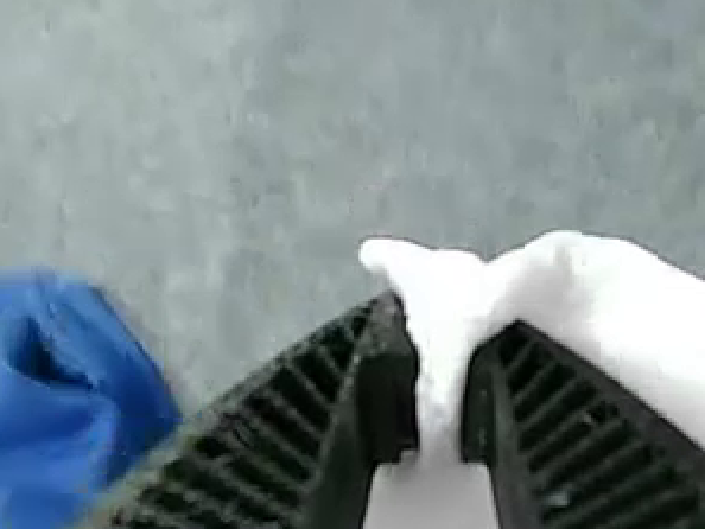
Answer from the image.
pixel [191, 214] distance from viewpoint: 42 centimetres
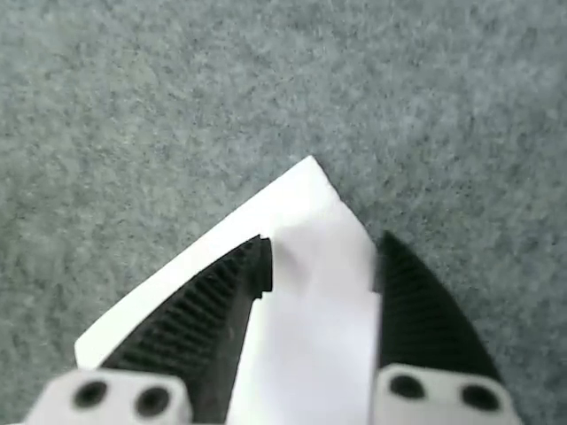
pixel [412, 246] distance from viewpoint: 13 centimetres
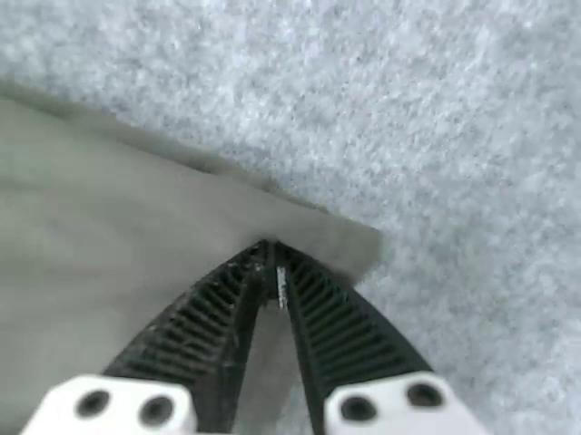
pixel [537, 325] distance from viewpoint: 15 centimetres
